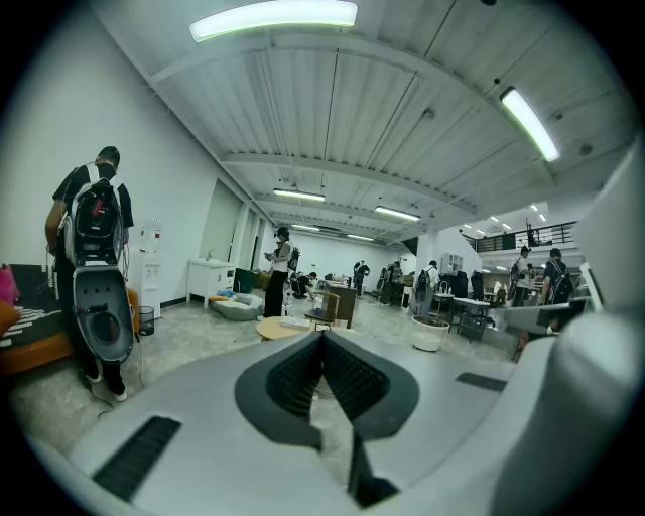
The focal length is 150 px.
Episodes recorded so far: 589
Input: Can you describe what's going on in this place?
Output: This is a large, bright indoor space with white walls, a ribbed ceiling and long light fixtures. Several people, many wearing backpack-like gear, are standing around among tables and other furniture. Part of a pale gripper with dark jaws fills the foreground.
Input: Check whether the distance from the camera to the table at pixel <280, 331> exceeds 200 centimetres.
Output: Nope.
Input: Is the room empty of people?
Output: No, several people are standing around the room.
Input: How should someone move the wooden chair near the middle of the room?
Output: Hold it firmly by its frame and lift it rather than dragging it across the floor.
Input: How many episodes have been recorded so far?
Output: So far, 589 episodes have been recorded.
